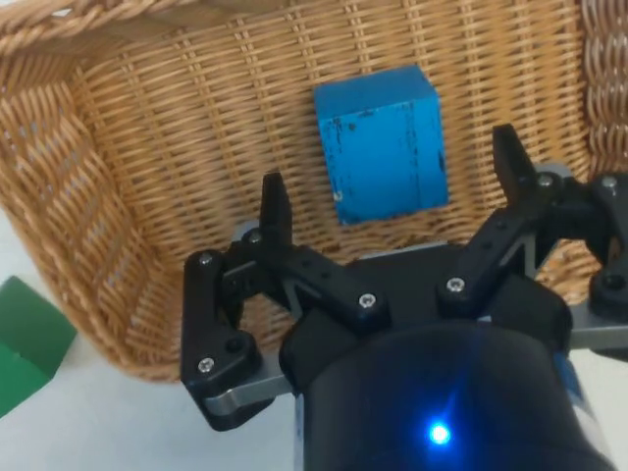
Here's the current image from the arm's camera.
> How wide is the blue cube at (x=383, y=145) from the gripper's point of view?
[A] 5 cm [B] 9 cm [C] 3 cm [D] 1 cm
A
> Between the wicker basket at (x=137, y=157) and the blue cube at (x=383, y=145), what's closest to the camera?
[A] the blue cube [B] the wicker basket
A
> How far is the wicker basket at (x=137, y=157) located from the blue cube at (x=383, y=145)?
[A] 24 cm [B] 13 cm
B
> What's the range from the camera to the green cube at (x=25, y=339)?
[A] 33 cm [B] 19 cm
A
